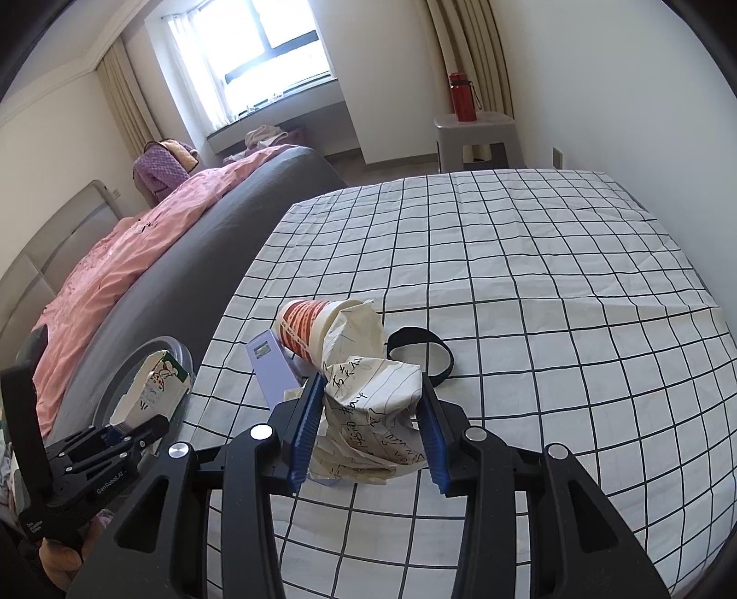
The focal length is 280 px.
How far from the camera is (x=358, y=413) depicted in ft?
0.312

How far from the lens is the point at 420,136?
1.627 m

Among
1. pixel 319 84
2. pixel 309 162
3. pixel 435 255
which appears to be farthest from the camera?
pixel 319 84

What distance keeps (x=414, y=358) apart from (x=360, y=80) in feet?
6.243

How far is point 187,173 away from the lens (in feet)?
5.016

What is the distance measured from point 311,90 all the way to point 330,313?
2.202 meters

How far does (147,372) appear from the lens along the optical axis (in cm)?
18.2

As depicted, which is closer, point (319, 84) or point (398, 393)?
point (398, 393)

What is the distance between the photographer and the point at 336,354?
12.0cm

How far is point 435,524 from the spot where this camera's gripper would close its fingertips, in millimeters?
120

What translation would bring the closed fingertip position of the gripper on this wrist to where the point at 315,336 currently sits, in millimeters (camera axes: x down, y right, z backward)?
(-16, -42, -85)

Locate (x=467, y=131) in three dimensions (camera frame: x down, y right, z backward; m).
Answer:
(-0.564, 0.314, -0.731)

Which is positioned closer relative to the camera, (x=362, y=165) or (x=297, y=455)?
(x=297, y=455)

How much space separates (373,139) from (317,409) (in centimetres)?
201.8

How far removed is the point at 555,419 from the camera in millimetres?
170

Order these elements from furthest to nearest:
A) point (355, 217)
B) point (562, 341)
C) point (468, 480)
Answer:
point (355, 217)
point (562, 341)
point (468, 480)

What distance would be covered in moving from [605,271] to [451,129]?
725mm

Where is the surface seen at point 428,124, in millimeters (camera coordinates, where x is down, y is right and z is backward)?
(-1209, 388, -1541)

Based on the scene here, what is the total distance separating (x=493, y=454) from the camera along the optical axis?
2.52 inches

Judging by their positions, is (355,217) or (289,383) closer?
(289,383)

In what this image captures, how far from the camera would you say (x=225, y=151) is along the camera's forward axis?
2.122 meters

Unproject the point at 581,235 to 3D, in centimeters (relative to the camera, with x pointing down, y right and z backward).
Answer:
(-9.8, 28.6, -29.2)

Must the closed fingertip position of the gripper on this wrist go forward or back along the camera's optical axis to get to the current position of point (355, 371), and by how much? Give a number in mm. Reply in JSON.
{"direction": "back", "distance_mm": 20}

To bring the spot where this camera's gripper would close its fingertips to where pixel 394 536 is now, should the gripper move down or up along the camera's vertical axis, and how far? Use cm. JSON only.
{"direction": "down", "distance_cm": 12.0}

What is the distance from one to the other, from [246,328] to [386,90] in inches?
71.21

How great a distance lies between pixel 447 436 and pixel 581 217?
41.6 centimetres

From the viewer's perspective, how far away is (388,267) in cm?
34.7
